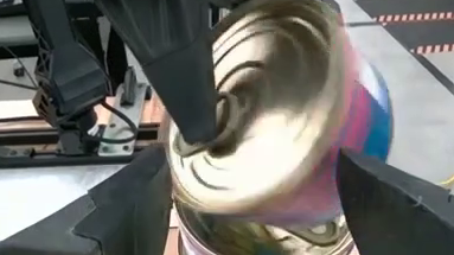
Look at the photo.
* **fingertips → the topmost can seen at (282,122):** 0.023m.
